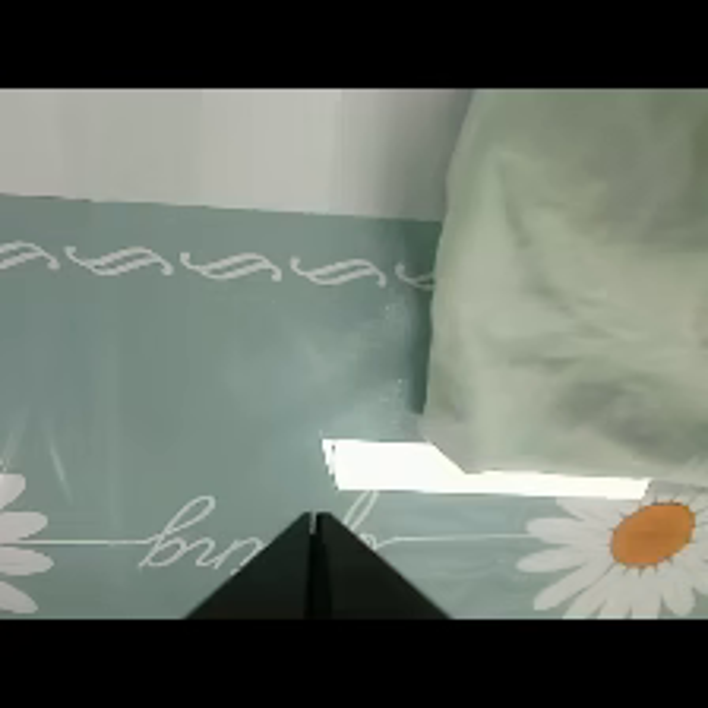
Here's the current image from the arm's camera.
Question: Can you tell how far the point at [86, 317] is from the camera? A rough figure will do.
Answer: Around 0.25 metres

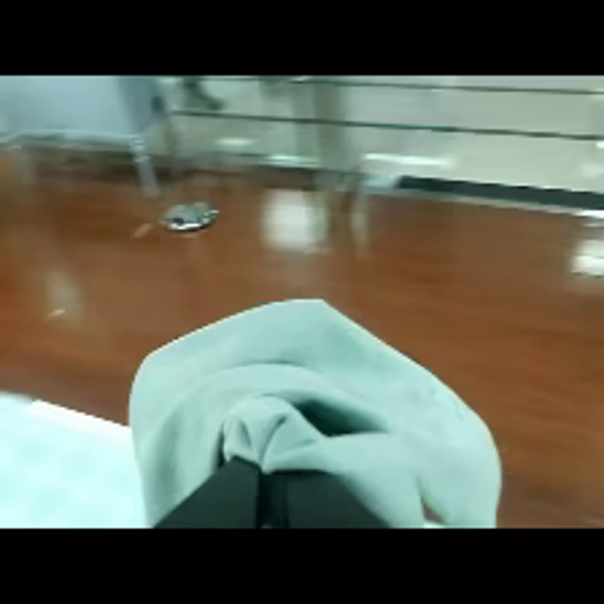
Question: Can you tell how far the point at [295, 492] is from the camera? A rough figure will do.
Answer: Around 0.15 metres

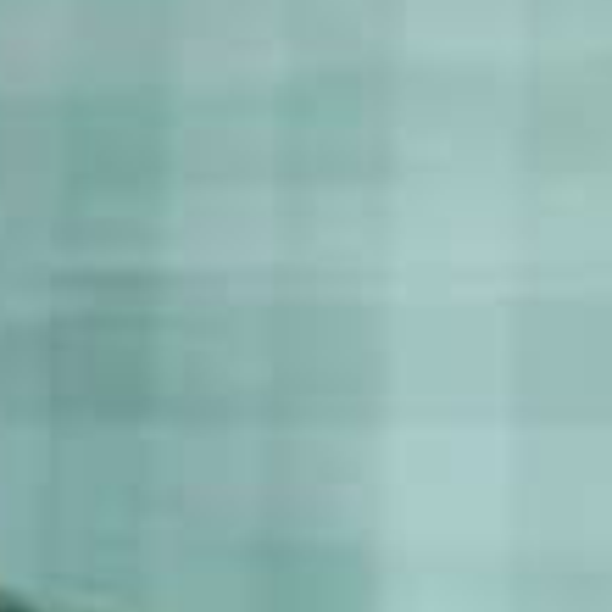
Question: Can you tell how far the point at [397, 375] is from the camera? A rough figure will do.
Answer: Around 0.42 metres

